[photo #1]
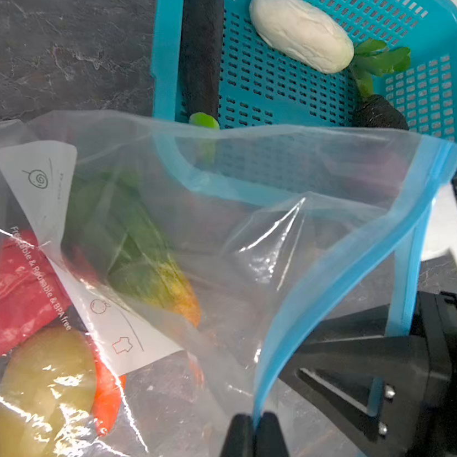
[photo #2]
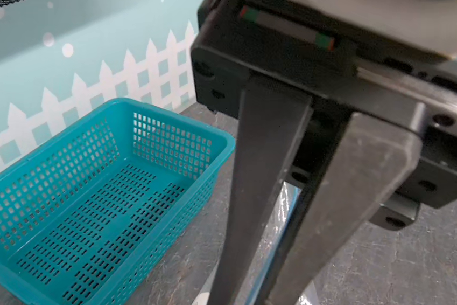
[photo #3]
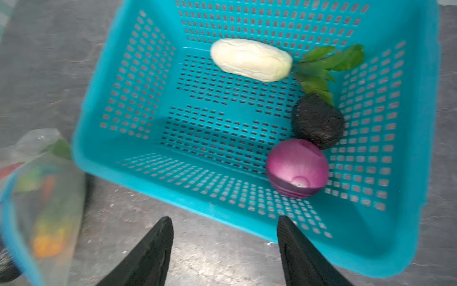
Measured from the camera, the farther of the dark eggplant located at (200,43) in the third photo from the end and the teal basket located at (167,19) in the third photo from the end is the dark eggplant.
